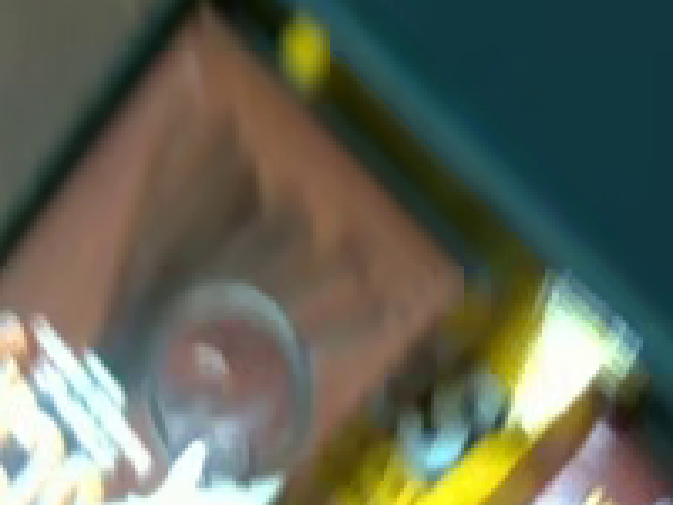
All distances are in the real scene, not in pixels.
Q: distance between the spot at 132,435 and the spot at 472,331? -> 6.4 cm
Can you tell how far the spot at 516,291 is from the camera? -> 18.1 cm
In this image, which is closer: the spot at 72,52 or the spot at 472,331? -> the spot at 472,331
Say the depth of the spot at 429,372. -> 18.9 cm
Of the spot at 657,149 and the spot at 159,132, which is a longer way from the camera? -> the spot at 159,132
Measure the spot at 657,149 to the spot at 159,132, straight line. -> 9.1 cm
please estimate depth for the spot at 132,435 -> 20.3 cm
